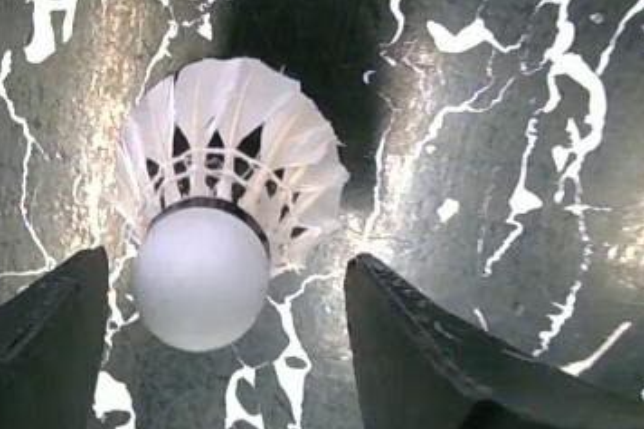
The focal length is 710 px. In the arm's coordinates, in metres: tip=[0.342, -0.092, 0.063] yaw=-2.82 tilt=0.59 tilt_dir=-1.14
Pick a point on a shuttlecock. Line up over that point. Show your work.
Shuttlecock: pixel (234, 180)
Going straight down, the gripper lands at: (225, 270)
Gap right in the picture ≈ 0.001 m
Gap up in the picture ≈ 0.018 m
Picture right, in the arm's axes = (cos(yaw), sin(yaw)) = (cos(-2.82), sin(-2.82)) = (-0.949, -0.316)
Picture up, in the arm's axes = (-sin(yaw), cos(yaw)) = (0.316, -0.949)
Move = gap right * picture right + gap up * picture up = 0.001 * (-0.949, -0.316) + 0.018 * (0.316, -0.949) = (0.005, -0.017) m
Goal = tip + move = (0.342, -0.092) + (0.005, -0.017) = (0.347, -0.109) m
Length of the move = sqrt(0.005^2 + (-0.017)^2) = 0.018 m
Lined up already (within 0.02 m)? 0.018 < 0.02, so yes
